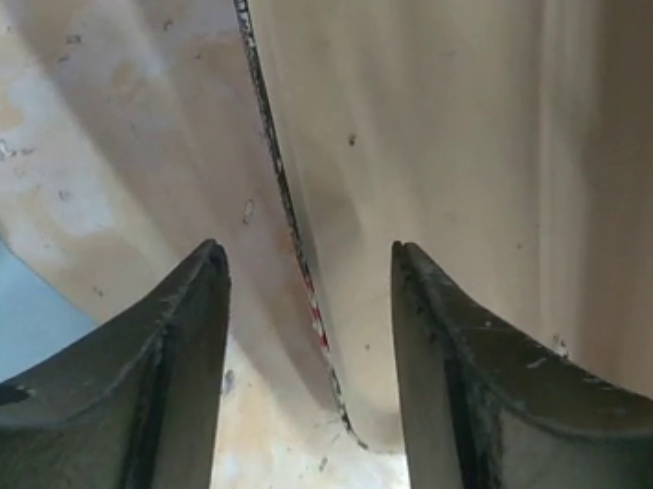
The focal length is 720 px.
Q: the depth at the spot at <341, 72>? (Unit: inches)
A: Depth: 5.1 in.
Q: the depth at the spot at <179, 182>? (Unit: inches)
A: Depth: 6.7 in.
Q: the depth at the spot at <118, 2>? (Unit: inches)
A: Depth: 6.2 in.
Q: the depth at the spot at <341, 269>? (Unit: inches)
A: Depth: 6.3 in.
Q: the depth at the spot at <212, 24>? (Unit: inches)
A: Depth: 6.7 in.
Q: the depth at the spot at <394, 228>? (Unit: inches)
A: Depth: 6.1 in.
